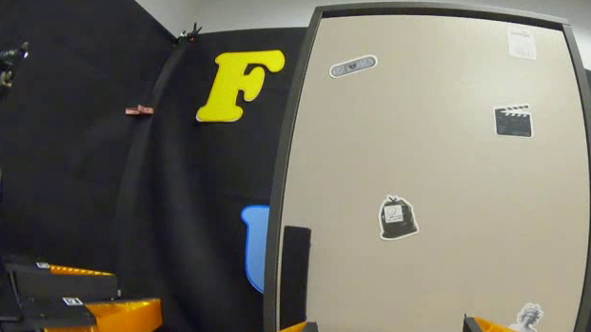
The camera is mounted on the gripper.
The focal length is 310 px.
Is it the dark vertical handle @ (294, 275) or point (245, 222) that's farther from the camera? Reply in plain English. It's point (245, 222).
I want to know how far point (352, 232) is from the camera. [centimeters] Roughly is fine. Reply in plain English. I'd say 32 centimetres.
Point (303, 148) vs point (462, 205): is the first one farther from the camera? yes
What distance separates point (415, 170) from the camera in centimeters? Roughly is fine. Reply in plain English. 31 centimetres, roughly.
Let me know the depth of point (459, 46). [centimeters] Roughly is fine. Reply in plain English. Around 33 centimetres.
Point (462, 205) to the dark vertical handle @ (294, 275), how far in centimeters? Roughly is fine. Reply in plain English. approx 20 centimetres
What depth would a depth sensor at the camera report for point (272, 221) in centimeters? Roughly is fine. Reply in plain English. The camera is 36 centimetres from point (272, 221).
